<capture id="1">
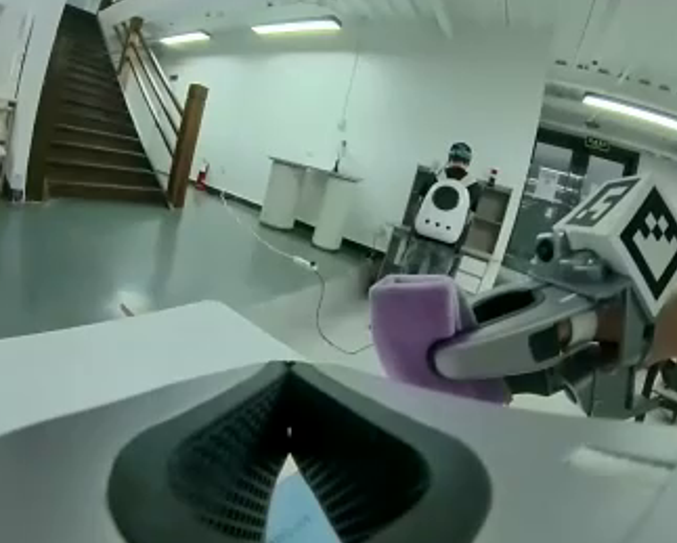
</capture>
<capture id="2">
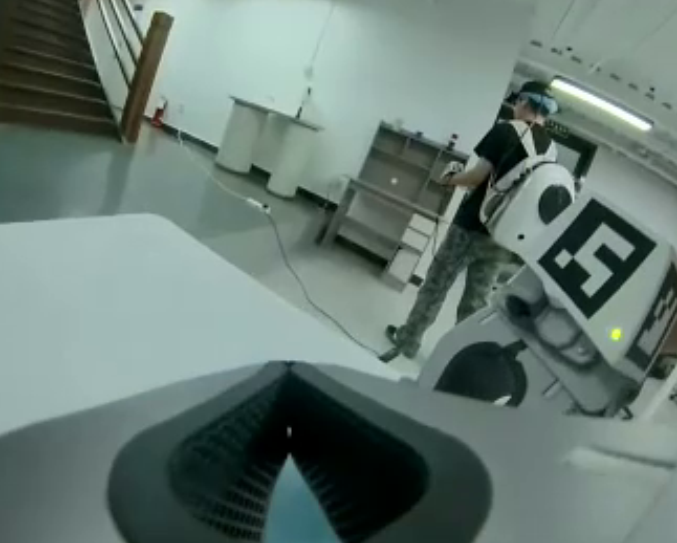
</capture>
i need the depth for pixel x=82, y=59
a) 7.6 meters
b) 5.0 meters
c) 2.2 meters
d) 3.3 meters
c

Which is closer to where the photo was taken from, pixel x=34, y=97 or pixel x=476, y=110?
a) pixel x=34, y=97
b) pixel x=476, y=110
a

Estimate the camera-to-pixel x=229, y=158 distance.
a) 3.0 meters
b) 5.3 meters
a

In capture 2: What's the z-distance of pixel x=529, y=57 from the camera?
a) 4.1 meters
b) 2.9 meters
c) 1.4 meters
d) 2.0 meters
b

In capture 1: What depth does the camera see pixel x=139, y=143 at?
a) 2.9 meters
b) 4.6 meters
a

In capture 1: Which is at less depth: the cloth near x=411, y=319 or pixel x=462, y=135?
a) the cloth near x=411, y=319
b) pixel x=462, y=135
a

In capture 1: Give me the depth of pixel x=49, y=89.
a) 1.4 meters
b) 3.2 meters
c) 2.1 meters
a

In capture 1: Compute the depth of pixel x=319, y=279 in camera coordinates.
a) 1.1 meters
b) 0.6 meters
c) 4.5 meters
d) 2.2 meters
d

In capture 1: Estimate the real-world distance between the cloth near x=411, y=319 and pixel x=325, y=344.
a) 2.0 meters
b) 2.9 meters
a

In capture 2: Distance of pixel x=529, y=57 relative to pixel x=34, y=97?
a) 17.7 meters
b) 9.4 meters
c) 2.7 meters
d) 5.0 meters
d

